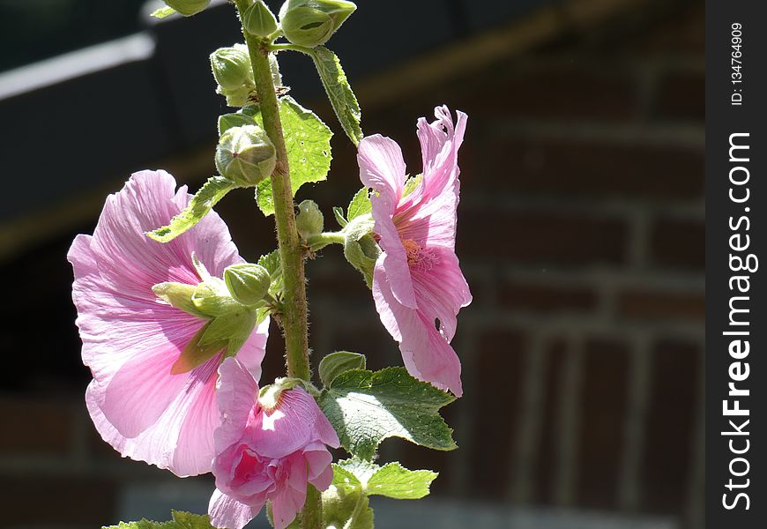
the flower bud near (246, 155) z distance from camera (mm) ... 555
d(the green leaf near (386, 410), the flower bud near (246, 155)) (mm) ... 92
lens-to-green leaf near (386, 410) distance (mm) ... 569
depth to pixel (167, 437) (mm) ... 606
